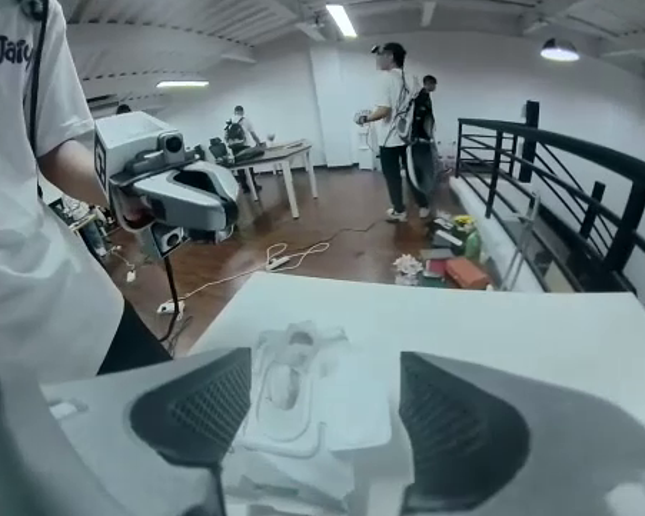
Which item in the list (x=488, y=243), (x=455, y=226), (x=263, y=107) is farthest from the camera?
(x=263, y=107)

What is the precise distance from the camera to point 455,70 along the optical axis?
8.860 feet

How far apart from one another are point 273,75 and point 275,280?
5.289 m

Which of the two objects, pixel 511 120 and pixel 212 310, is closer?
pixel 212 310

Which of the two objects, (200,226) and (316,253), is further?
(316,253)

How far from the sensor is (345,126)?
3.907 m

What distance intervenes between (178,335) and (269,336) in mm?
1519

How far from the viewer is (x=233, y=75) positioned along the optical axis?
3.839m

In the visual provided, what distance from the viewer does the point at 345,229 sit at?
2.240 m

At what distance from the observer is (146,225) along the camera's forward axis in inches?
7.69

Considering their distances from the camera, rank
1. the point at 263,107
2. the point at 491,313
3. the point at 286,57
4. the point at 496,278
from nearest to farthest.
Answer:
the point at 491,313, the point at 496,278, the point at 286,57, the point at 263,107

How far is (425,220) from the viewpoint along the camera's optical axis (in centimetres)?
213.5

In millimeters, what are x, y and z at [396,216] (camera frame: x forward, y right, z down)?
(2192, 790, -436)

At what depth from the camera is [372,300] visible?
351mm

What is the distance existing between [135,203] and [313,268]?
1.615m

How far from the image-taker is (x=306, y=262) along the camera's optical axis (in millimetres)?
1868

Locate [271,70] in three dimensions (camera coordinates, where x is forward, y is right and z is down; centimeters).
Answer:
(368.7, -114.1, -405.4)

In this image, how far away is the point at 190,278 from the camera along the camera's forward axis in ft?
6.171

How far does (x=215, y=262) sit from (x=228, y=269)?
24.2 centimetres

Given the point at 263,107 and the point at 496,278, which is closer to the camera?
the point at 496,278

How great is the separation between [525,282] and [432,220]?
1.178 m

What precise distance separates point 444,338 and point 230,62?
242.77 inches

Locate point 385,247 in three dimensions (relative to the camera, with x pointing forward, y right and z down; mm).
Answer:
(1866, 557, -86)
